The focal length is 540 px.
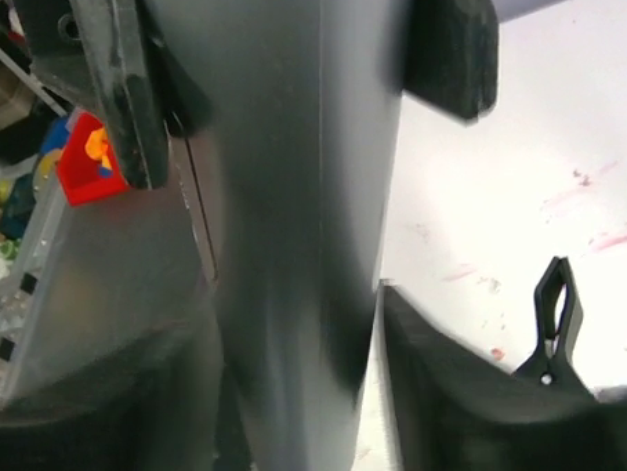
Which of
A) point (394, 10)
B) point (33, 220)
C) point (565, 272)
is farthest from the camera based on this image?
point (33, 220)

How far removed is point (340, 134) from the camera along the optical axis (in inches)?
2.82

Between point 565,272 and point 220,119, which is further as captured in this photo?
point 565,272

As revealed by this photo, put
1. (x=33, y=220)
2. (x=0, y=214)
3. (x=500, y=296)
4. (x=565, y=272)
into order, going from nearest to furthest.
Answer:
(x=565, y=272) < (x=500, y=296) < (x=33, y=220) < (x=0, y=214)

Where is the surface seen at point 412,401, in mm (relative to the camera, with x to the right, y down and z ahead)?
(16, 28, 90)

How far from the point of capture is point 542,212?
569mm

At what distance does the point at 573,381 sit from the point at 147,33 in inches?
8.10

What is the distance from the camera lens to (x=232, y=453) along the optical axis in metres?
0.57

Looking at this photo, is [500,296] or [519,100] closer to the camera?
[500,296]

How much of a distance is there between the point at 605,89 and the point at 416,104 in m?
0.24

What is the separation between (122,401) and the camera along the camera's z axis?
0.07m

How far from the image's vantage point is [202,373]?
4.65 inches

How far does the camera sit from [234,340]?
10.6cm

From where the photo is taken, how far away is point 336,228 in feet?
0.27

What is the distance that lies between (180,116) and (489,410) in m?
0.05

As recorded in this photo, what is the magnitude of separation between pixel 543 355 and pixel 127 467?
7.37 inches

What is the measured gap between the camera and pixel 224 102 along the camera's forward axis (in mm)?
65

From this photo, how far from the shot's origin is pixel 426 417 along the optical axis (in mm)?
79

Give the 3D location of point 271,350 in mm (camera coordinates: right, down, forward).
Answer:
(-8, 21, 102)

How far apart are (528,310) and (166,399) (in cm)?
48.7

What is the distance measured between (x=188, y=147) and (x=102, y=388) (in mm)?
38

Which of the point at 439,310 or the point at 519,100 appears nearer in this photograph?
the point at 439,310

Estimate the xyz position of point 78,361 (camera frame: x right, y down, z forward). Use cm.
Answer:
(-32.6, 17.4, 75.5)
